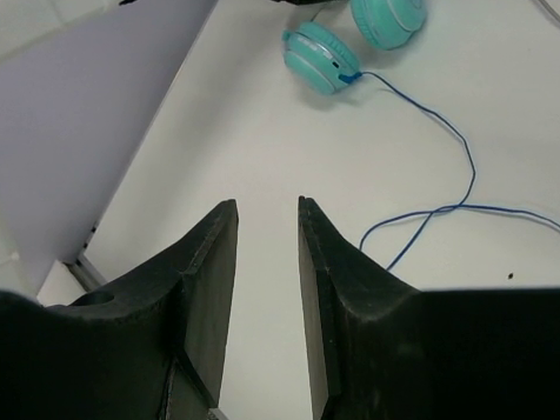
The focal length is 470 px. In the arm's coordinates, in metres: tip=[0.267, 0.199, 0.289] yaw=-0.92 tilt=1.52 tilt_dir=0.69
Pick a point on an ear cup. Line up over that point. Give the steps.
Ear cup: at (319, 57)
Where the gripper would land: (517, 353)
Error right in the image ≈ -0.090 m
Error up in the image ≈ 0.287 m
Image right, in the arm's axes = (cos(yaw), sin(yaw)) = (cos(-0.92), sin(-0.92)) = (0.606, -0.796)
Image up, in the arm's axes = (-sin(yaw), cos(yaw)) = (0.796, 0.606)
Move = error right · image right + error up · image up = -0.090 · (0.606, -0.796) + 0.287 · (0.796, 0.606) = (0.174, 0.246) m
New position = tip + move = (0.267, 0.199) + (0.174, 0.246) = (0.441, 0.445) m
Distance to move = √(0.174² + 0.246²) = 0.301 m
Lined up already (within 0.02 m)? 0.301 ≥ 0.02, so no
